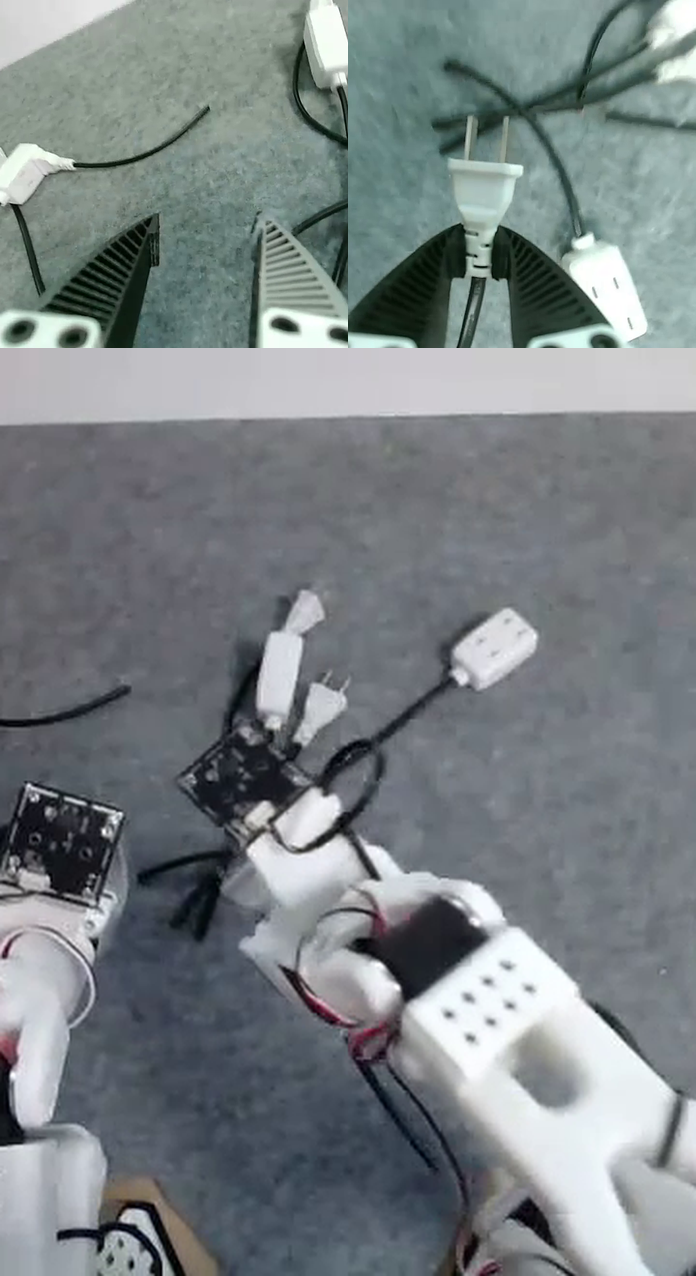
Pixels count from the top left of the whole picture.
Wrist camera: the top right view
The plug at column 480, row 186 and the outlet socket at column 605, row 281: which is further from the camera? The outlet socket.
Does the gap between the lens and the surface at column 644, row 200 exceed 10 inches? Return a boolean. False
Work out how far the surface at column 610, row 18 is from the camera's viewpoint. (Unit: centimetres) ~19.3 centimetres.
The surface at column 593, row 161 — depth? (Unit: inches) ~7.5 inches.
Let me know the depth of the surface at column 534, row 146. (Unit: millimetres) ~187 millimetres.
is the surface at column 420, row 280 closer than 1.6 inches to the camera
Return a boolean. False
